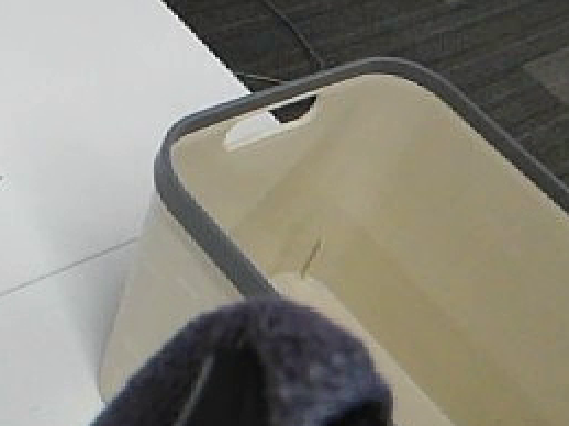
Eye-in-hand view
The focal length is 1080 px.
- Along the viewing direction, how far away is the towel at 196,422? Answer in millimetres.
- 99 millimetres
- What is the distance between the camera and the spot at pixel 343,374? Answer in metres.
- 0.110 metres
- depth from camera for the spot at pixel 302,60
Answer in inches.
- 95.0 inches
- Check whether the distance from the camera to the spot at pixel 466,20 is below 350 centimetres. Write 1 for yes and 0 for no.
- 1
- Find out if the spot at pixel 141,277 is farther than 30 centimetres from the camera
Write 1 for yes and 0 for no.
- 1
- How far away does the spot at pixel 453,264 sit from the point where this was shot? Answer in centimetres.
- 77.0 centimetres
